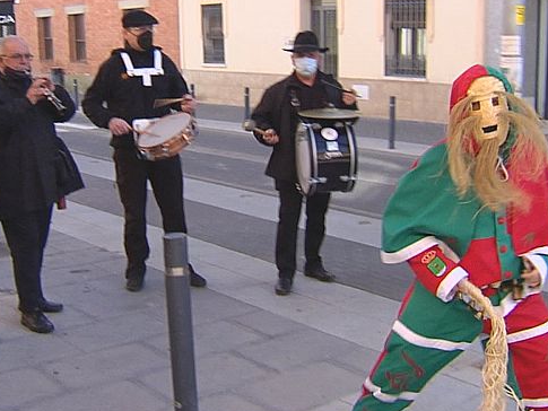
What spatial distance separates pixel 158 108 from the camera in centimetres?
649

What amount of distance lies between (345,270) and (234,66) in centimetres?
1750

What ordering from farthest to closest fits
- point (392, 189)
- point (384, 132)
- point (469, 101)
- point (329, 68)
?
point (329, 68) → point (384, 132) → point (392, 189) → point (469, 101)

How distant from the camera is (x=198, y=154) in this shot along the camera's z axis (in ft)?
49.0

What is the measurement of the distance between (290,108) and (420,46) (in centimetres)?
1300

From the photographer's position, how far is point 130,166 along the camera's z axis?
6545 millimetres

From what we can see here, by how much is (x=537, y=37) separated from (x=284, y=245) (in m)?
12.9

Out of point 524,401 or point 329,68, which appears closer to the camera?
point 524,401

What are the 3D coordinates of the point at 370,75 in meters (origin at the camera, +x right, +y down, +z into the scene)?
(2.17, -2.95, 19.99)

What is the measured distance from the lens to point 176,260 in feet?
12.8

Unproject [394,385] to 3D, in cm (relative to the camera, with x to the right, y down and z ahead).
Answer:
(49, 73, 356)

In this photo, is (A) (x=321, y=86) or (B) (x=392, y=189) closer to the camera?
(A) (x=321, y=86)

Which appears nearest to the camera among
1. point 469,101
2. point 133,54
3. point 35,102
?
point 469,101

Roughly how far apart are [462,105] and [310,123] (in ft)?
9.53

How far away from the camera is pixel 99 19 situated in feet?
98.0

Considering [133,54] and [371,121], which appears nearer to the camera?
[133,54]

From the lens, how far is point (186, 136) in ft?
20.1

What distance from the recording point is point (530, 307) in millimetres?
3506

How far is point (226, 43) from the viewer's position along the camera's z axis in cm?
2431

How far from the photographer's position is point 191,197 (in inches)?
427

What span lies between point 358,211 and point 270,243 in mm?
1788

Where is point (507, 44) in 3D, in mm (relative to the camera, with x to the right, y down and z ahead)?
(2155, -1484, 8129)

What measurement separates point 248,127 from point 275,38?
16532 mm
